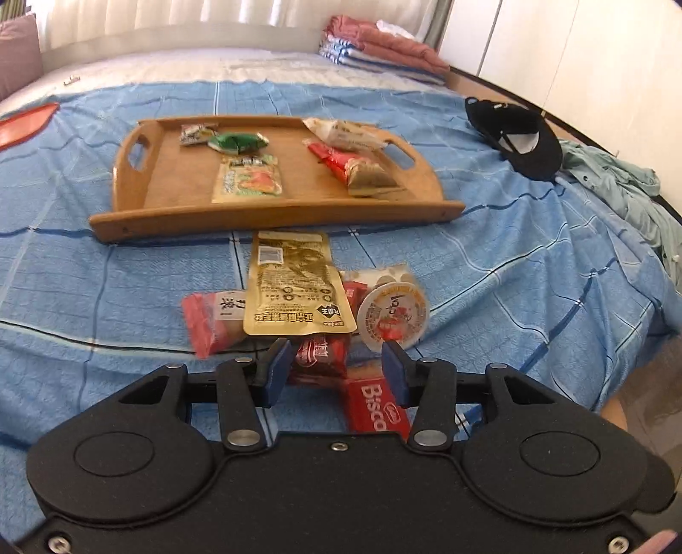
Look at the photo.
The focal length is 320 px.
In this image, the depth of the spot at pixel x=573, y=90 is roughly 79 cm.
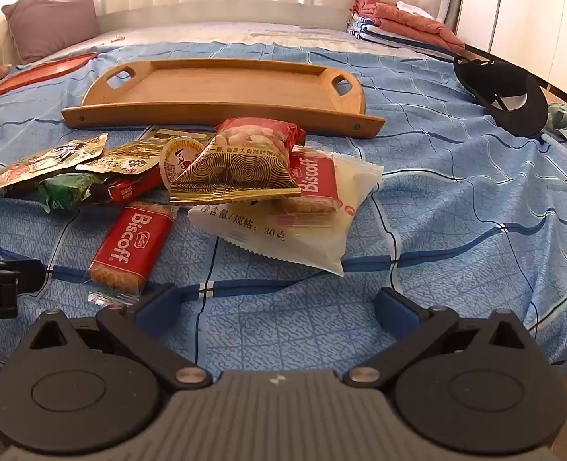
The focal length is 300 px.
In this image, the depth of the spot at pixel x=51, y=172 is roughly 17 cm.
